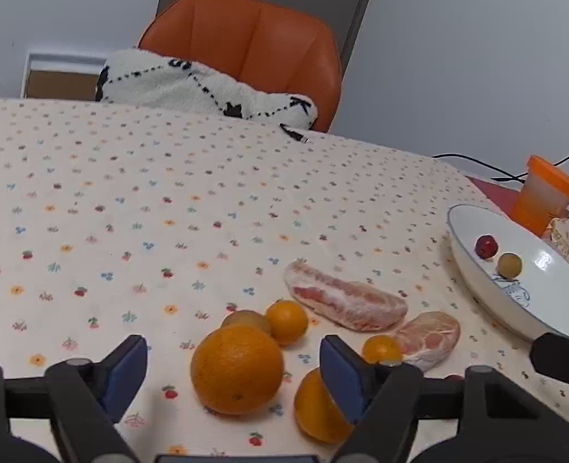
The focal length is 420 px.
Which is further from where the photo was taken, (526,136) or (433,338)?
(526,136)

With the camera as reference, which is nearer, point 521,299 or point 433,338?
point 433,338

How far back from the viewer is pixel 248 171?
40.8 cm

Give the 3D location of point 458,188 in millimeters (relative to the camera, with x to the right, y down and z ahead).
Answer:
(270, -68, 605)

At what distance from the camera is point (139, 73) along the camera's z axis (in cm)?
77.7

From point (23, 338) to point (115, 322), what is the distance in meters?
0.051

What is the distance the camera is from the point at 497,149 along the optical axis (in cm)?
111.6

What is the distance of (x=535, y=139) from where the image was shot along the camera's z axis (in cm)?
99.1

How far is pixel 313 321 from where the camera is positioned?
0.257 meters

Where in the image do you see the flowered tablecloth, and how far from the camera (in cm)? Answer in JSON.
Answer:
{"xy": [71, 205], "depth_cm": 27.3}

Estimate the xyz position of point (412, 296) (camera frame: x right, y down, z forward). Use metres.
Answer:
(0.102, 0.050, 0.317)

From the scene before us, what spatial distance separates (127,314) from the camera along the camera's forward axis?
0.693ft

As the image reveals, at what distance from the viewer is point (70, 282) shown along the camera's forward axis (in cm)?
21.4

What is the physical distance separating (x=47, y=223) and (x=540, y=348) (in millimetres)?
298

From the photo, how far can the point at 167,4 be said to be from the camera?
4.611 feet

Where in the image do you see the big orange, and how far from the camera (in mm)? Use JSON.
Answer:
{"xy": [236, 368], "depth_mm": 165}

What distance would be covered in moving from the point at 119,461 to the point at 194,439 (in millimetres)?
121

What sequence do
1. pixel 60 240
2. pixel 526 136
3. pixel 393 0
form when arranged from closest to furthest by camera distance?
1. pixel 60 240
2. pixel 526 136
3. pixel 393 0

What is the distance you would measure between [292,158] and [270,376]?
33.5 cm
